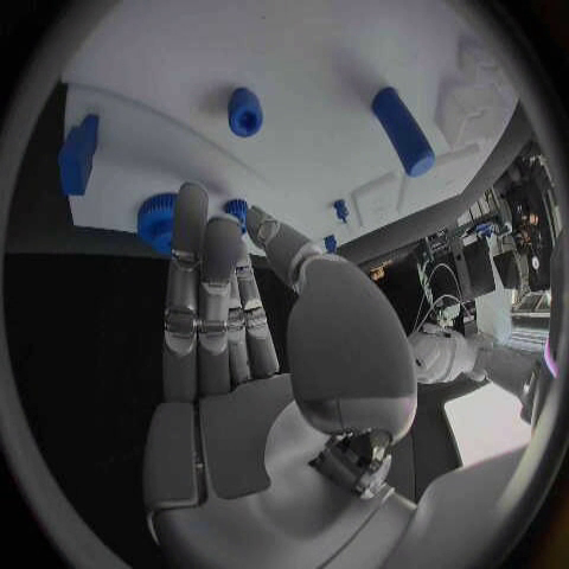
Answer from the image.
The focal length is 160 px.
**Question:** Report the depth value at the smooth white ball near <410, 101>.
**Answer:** This photo doesn't show any smooth white ball.

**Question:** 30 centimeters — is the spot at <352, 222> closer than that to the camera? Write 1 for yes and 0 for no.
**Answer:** 1

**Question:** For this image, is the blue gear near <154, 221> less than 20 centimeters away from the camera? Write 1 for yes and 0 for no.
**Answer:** 1

